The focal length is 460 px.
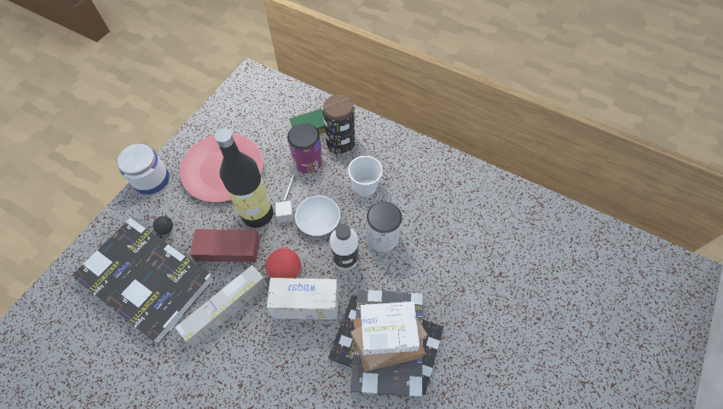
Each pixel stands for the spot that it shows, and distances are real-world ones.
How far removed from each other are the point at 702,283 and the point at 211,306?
104.6 centimetres

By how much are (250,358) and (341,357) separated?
0.18 metres

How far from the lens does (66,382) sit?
898mm

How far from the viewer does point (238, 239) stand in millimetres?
1003

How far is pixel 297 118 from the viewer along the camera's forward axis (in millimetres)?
1176

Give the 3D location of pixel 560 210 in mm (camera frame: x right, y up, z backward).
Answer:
(471, -13, -1079)

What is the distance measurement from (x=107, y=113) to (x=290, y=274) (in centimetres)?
180.9

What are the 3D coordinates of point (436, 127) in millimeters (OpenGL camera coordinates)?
(220, 227, -1345)

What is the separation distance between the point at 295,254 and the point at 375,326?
0.26 metres

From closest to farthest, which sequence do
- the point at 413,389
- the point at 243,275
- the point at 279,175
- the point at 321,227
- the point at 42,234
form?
the point at 413,389
the point at 243,275
the point at 321,227
the point at 279,175
the point at 42,234

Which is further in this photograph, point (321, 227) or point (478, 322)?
point (321, 227)

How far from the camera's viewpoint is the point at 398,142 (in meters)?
1.17

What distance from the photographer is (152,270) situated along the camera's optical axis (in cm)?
97.9

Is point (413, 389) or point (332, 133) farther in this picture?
point (332, 133)

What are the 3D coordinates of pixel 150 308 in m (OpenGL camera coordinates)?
(-0.434, -0.213, -0.940)

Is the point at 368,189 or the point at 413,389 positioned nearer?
the point at 413,389

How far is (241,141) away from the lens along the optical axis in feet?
3.80

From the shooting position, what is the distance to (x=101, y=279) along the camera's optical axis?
969 millimetres

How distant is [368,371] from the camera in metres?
0.88

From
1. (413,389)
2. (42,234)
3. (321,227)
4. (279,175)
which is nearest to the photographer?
(413,389)

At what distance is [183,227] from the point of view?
1.06 meters

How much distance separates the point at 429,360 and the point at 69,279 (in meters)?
0.79

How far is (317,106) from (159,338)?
682 millimetres
